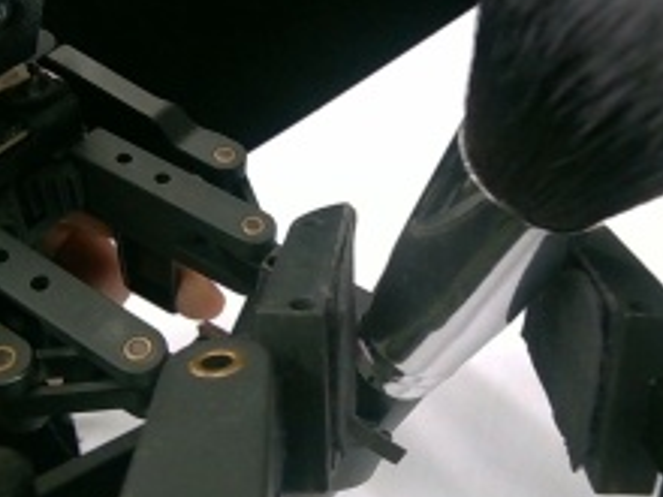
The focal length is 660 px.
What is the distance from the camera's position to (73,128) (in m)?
0.149

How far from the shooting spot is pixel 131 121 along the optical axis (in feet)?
0.505

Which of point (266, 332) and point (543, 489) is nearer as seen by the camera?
point (266, 332)

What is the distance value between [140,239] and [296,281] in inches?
3.44

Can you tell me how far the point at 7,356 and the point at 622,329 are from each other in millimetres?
98

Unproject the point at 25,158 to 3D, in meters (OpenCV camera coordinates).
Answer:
(-0.063, -0.019, 0.141)

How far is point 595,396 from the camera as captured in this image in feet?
0.248

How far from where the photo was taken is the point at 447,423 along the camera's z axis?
0.229 meters

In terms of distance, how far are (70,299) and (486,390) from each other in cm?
15.7

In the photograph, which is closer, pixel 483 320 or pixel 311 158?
pixel 483 320

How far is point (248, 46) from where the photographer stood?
3.444 ft

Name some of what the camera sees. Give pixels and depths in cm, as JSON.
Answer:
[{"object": "silver ferrule", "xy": [447, 293], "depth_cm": 9.2}]

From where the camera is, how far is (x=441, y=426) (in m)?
0.229

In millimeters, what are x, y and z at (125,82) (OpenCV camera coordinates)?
(-47, -38, 156)

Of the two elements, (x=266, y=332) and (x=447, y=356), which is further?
(x=447, y=356)

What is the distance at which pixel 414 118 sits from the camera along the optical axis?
0.440m

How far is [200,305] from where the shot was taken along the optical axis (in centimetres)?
18.2

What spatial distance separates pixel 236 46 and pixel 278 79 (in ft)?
0.279
